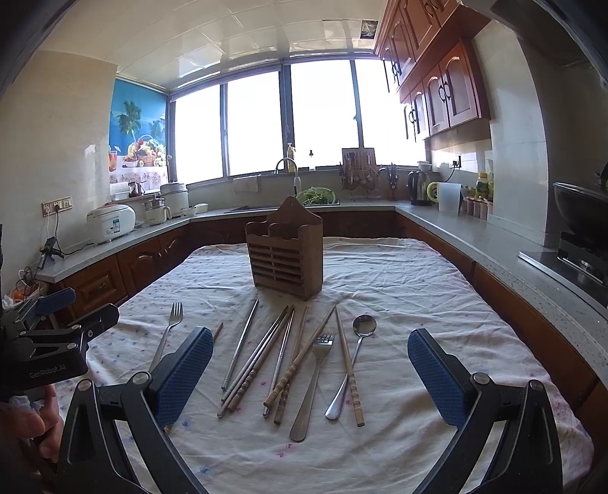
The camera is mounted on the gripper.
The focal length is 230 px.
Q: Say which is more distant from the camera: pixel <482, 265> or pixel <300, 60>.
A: Pixel <300, 60>, by depth.
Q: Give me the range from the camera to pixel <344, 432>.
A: Depth: 0.174 m.
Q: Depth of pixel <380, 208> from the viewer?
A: Looks like 1.367 m.
